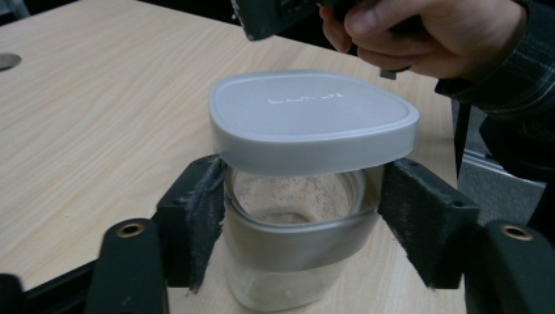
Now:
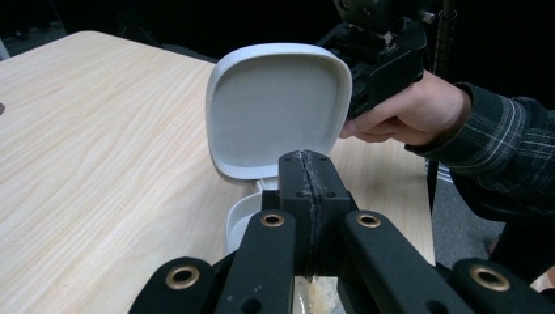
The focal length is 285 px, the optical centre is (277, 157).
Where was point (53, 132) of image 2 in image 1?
[65, 81]
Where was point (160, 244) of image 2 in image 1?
[163, 183]
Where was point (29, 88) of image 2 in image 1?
[45, 43]
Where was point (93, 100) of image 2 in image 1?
[106, 54]
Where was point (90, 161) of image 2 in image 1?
[99, 107]
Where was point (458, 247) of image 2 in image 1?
hidden
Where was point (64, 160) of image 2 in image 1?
[74, 105]
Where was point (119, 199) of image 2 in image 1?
[125, 142]
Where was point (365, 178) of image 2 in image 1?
hidden
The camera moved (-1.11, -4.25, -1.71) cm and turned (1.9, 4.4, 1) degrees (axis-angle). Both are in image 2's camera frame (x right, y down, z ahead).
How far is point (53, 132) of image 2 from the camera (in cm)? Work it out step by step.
Same point in image 1: (65, 81)
Lens distortion: small
Corrected for the turn = (65, 81) rotated by (-1.9, -4.4, -1) degrees = (30, 91)
Shift in y = 91 - 132 = -41 px
Pixels from centre = 91 - 157 = -66 px
Depth = (focal length * move down - pixels from centre * move ahead) / shift = (285 * (-4.25) - (-66) * (-1.71)) / (-41) = (-1211.25 - 112.86) / (-41) = -1324.11 / (-41) = 32.3 cm
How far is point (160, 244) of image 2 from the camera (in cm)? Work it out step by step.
Same point in image 1: (163, 183)
Lens distortion: small
Corrected for the turn = (163, 183) rotated by (-1.9, -4.4, -1) degrees = (137, 196)
Shift in y = 196 - 244 = -48 px
Pixels from centre = 196 - 157 = 39 px
Depth = (focal length * move down - pixels from centre * move ahead) / shift = (285 * (-4.25) - 39 * (-1.71)) / (-48) = (-1211.25 - (-66.69)) / (-48) = -1144.56 / (-48) = 23.8 cm
